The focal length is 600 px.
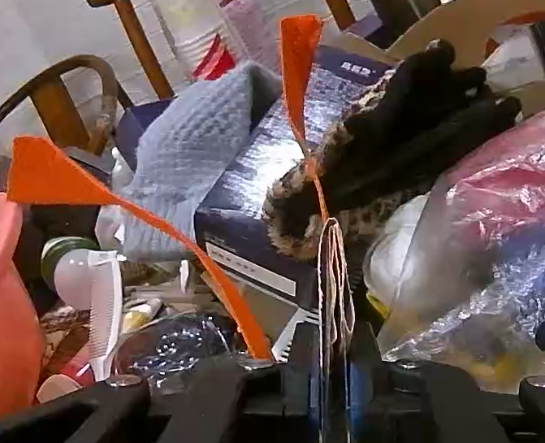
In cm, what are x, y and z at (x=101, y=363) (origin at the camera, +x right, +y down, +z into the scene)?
(-10.5, 8.6, 35.4)

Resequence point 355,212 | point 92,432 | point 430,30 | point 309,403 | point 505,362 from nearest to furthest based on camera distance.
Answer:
1. point 92,432
2. point 309,403
3. point 505,362
4. point 355,212
5. point 430,30

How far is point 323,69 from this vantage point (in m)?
0.31

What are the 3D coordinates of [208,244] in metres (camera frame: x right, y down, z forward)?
(-0.028, 0.010, 0.268)

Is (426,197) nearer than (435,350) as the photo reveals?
No

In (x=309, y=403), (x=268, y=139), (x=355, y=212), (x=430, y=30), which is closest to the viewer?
(x=309, y=403)

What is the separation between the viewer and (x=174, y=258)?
307mm

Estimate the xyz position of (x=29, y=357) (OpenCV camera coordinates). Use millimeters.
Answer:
(-152, 85, 353)

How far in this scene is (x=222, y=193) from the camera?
10.31 inches

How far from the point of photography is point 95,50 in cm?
151.0

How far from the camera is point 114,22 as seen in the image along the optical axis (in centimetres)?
145.1

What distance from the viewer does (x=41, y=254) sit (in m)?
0.50

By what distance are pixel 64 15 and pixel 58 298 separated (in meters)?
1.20

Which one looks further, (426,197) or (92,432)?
(426,197)

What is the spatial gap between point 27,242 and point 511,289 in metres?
0.42

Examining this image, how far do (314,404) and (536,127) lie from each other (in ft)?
0.55

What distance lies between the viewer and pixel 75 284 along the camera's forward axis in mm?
450

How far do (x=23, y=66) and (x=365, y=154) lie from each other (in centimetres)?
159.9

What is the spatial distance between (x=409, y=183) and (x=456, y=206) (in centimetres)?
3.6

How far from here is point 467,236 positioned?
0.22 meters

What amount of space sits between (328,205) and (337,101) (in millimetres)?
78

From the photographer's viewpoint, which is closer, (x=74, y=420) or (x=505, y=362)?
(x=74, y=420)

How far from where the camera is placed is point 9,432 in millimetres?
73
